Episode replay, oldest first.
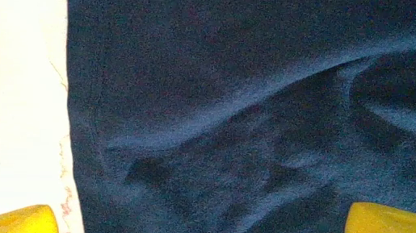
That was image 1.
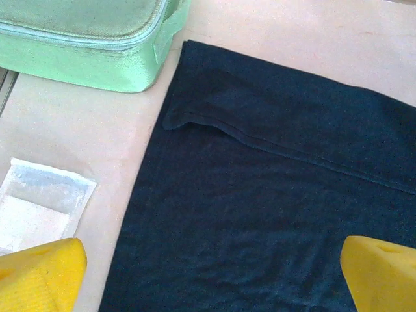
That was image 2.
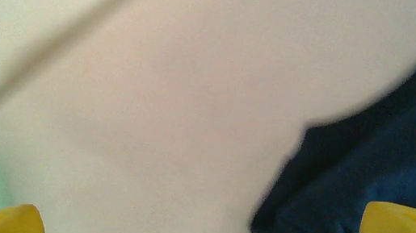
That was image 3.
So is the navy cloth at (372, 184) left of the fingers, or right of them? I'd say right.
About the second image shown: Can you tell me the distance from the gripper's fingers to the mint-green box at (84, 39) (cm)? Roughly 23.7 cm.
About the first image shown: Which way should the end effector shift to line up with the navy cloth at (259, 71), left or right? Pretty sure it's right.
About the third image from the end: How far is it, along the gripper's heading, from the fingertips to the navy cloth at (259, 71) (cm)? Estimated 6.8 cm.
